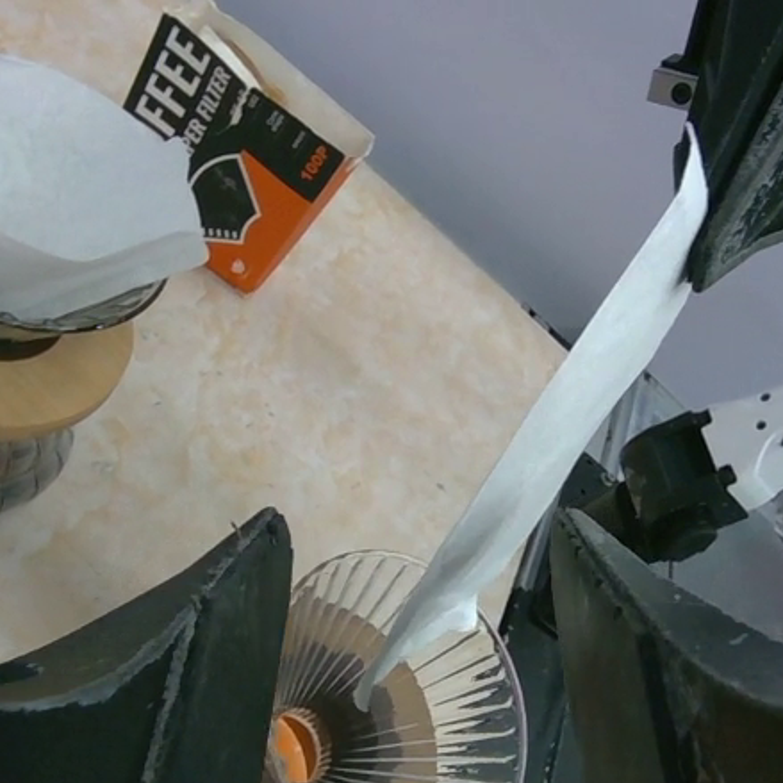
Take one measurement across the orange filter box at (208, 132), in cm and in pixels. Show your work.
Real size ≈ 13.6 cm
Endpoints: (137, 75), (314, 217)
Apparent size = √((314 − 137)² + (217 − 75)²) = 227 px
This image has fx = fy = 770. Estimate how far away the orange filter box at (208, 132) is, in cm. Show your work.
Distance = focal length × real size ÷ apparent size = 770 × 13.6 ÷ 227 = 46.1 cm
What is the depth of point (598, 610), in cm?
10.9
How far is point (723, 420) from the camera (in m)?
0.526
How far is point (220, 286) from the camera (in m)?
0.550
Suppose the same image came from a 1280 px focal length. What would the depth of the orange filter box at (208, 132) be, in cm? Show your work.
Distance = focal length × real size ÷ apparent size = 1280 × 13.6 ÷ 227 = 76.7 cm
